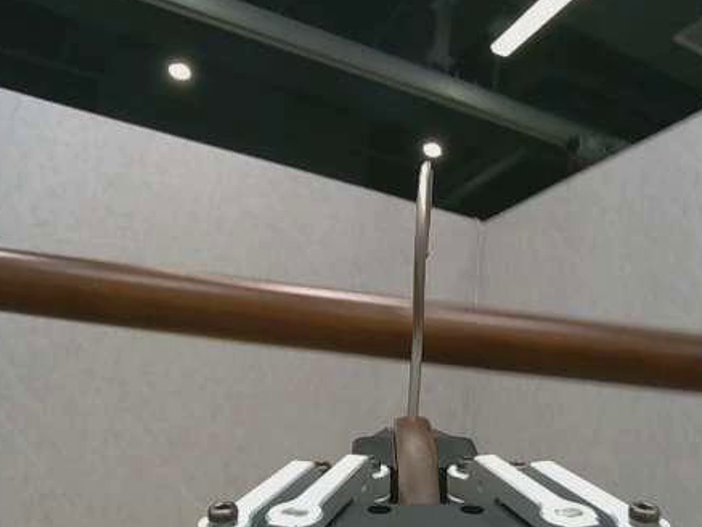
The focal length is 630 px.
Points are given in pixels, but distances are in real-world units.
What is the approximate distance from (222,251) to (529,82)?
3.354 meters

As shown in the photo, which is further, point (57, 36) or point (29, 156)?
point (57, 36)

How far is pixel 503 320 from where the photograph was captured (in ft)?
0.714

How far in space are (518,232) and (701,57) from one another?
7.941 feet

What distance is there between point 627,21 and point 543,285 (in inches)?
90.83

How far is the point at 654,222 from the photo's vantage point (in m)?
1.506

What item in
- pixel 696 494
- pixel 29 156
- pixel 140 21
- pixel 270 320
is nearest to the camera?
pixel 270 320

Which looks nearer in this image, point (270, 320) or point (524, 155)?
point (270, 320)

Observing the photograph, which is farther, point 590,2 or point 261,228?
point 590,2

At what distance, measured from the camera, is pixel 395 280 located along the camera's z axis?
6.935 feet

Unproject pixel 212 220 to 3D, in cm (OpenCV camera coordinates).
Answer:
(-42.3, -12.9, 196.9)

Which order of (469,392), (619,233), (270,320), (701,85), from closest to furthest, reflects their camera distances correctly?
(270,320) → (619,233) → (469,392) → (701,85)

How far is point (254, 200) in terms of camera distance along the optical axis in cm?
203.0

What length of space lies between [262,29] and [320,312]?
11.765 ft

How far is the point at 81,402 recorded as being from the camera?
1724 millimetres

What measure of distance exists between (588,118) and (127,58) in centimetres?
353.5

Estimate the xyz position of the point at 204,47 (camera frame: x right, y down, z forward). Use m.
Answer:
(-1.016, -1.507, 4.539)

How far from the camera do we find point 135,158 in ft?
6.340

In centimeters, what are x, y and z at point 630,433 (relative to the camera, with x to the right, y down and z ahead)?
(65.7, 39.8, 142.0)

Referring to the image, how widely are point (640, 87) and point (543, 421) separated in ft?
11.561

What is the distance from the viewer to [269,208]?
204.2 centimetres

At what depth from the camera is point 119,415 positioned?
1747mm

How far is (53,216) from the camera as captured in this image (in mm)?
1813
